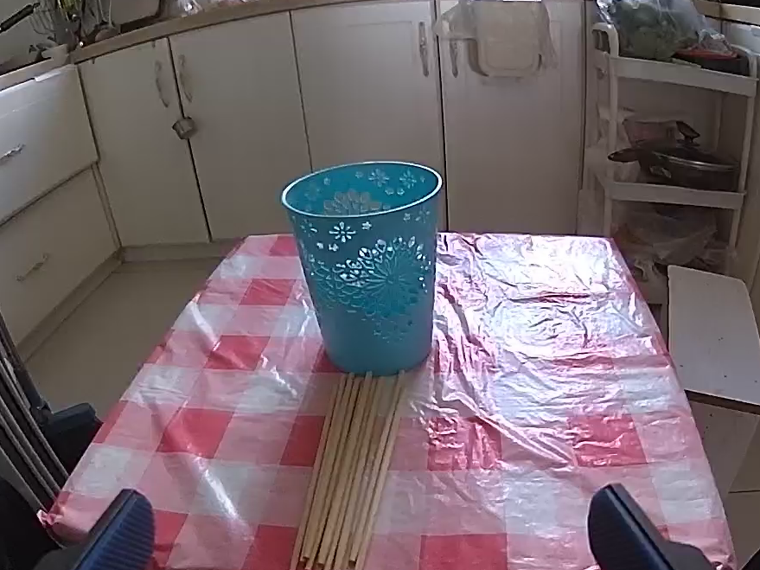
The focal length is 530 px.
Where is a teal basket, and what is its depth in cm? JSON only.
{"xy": [364, 220], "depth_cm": 36.8}
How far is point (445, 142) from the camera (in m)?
1.303
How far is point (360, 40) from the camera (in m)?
1.182
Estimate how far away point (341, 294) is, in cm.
41.5
